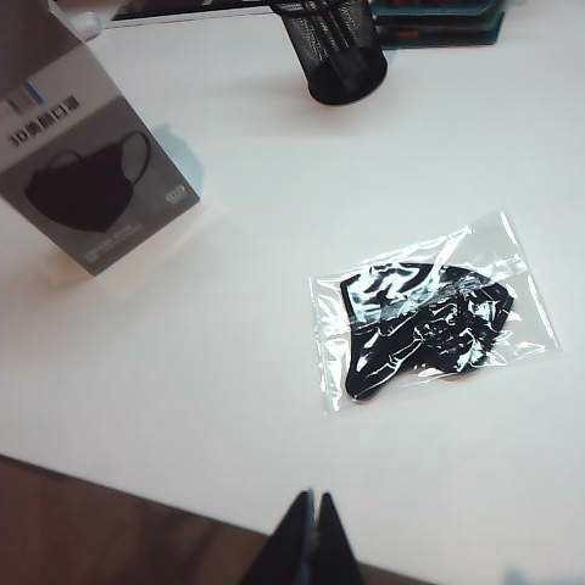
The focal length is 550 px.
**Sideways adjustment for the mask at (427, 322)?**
Right: 46 mm

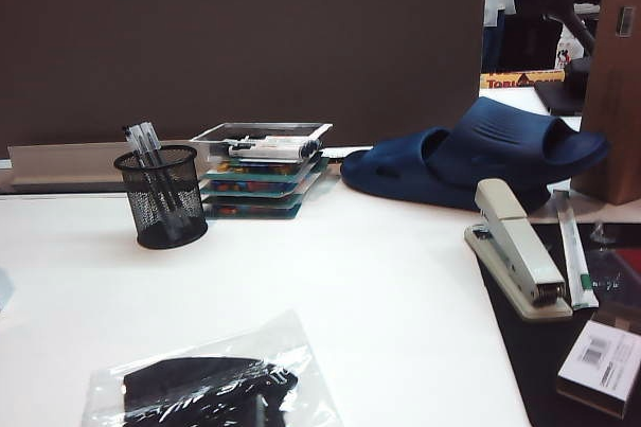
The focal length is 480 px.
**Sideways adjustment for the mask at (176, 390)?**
Left: 88 mm

